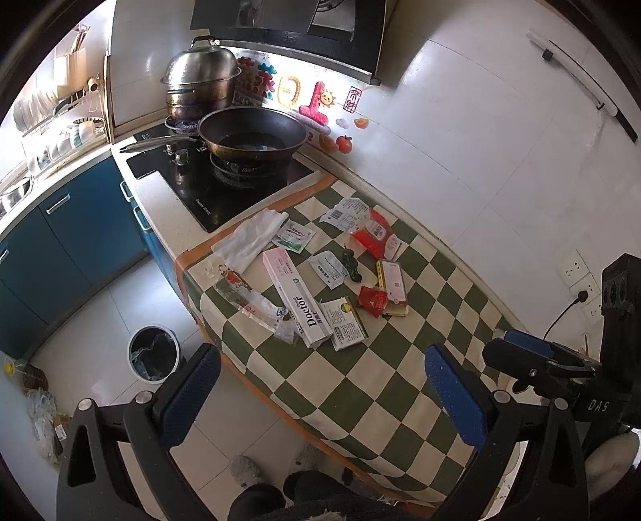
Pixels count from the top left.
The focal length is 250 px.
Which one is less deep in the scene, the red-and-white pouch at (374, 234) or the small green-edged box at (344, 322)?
The small green-edged box, it seems.
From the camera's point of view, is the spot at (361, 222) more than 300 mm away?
yes
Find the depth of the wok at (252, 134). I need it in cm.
67.9 cm or so.
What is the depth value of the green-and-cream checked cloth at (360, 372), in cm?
Close to 43.7 cm.
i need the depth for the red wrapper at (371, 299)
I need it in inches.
I'd say 20.6 in.
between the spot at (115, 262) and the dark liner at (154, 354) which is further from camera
The spot at (115, 262) is the farther one.
